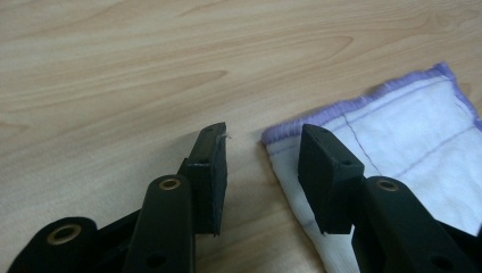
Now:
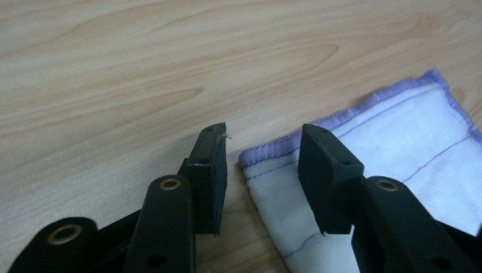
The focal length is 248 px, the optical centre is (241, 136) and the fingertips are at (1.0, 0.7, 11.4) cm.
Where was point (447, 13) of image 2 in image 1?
[455, 11]
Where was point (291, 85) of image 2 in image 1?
[309, 72]
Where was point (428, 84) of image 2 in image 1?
[436, 77]
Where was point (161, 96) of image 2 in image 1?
[189, 76]
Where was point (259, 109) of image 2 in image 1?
[279, 93]
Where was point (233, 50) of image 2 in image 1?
[254, 37]
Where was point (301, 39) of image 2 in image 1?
[318, 30]
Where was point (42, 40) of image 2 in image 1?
[76, 19]
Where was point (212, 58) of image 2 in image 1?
[234, 43]
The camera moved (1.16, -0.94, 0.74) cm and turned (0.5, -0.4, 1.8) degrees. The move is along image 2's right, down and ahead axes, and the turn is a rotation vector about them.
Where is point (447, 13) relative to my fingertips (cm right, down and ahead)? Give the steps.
In image 1: (455, 11)
Lens distortion: small
Without the rotation = (455, 11) rotated by (-0.5, 0.4, -1.8) degrees = (453, 6)
Disparity in y = 6 - 13 = -7 px, too small to triangulate
Depth by eye ≈ 21.1 cm
Right of the camera ≈ 17.7 cm
Down from the camera ≈ -10.6 cm
Offset = (right, down, depth) - fingertips = (17.7, -10.6, 21.1) - (1.0, 0.7, 11.4) = (16.7, -11.3, 9.7) cm
Between the fingers? no
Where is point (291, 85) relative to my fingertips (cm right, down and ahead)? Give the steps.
In image 1: (309, 72)
Lens distortion: small
Without the rotation = (309, 72) rotated by (-0.5, 0.4, -1.8) degrees = (309, 72)
Disparity in x = 309 - 291 = 18 px
Pixels from centre = 309 - 241 = 68 px
Depth = (focal length × move right - pixels from centre × move ahead) / disparity = (248 × 1.16 - 68 × 0.74) / 18 = (287.68 - 50.32) / 18 = 237.36 / 18 = 13.2 cm
Right of the camera = (x - centre x) × depth / focal length = (291 - 241) × 13.2 / 248 = 2.7 cm
Down from the camera = (y - centre y) × depth / focal length = (85 - 136) × 13.2 / 248 = -2.7 cm
Offset = (right, down, depth) - fingertips = (2.7, -2.7, 13.2) - (1.0, 0.7, 11.4) = (1.7, -3.4, 1.8) cm
Between the fingers? no
